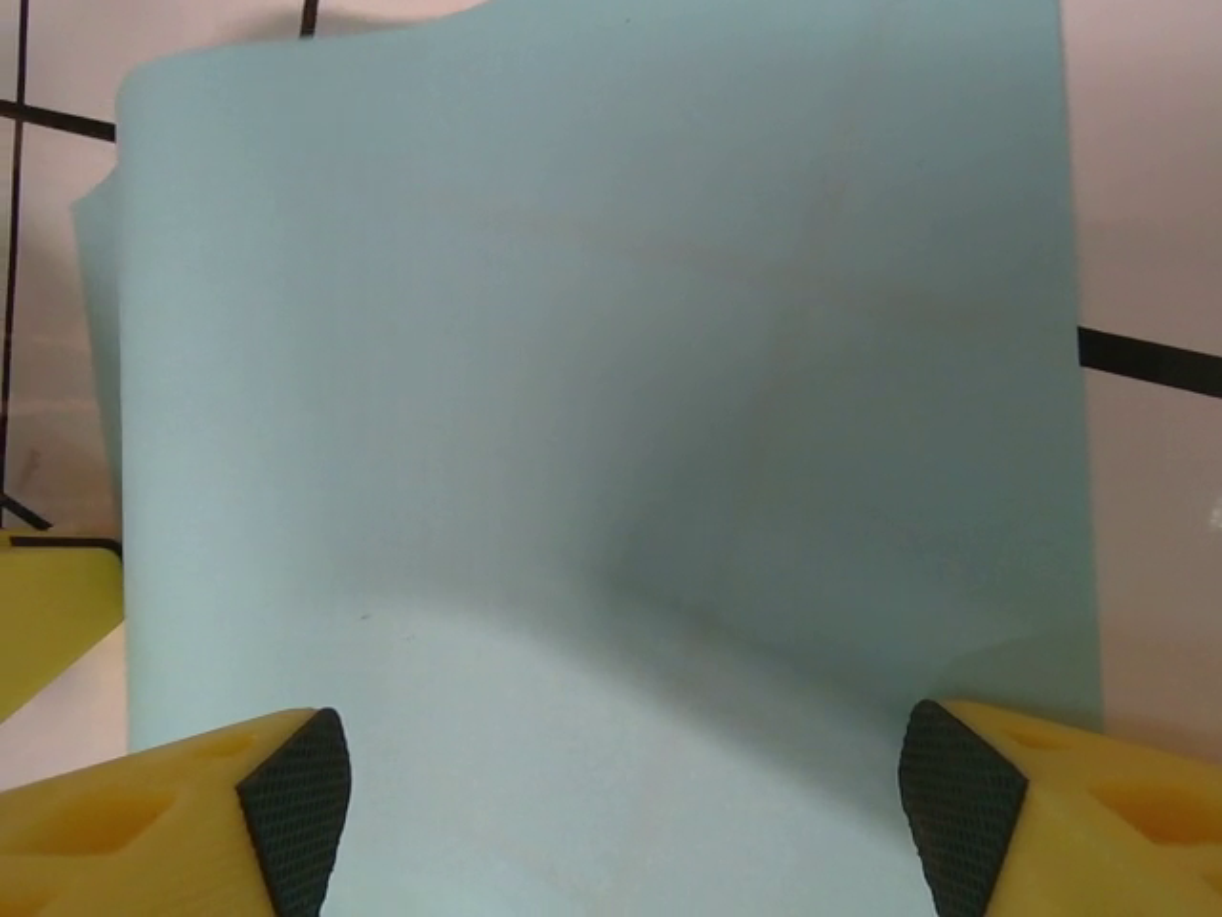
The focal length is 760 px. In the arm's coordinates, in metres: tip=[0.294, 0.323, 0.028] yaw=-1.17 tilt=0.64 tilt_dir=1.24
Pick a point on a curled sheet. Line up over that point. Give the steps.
Curled sheet: at (600, 390)
Spot straight below the gripper: (687, 698)
Gap right in the image: about -0.013 m
Gap up in the image: about 0.044 m
Image right, in the arm's axes = (cos(yaw), sin(yaw)) = (cos(-1.17), sin(-1.17)) = (0.390, -0.921)
Image up, in the arm's axes = (-sin(yaw), cos(yaw)) = (0.921, 0.390)
Move = gap right * image right + gap up * image up = -0.013 * (0.390, -0.921) + 0.044 * (0.921, 0.390) = (0.035, 0.029) m
Target = tip + move = (0.294, 0.323) + (0.035, 0.029) = (0.329, 0.352) m
Distance to move = sqrt(0.035^2 + 0.029^2) = 0.045 m
Already lined up (within 0.02 m)? 0.045 >= 0.02, so no
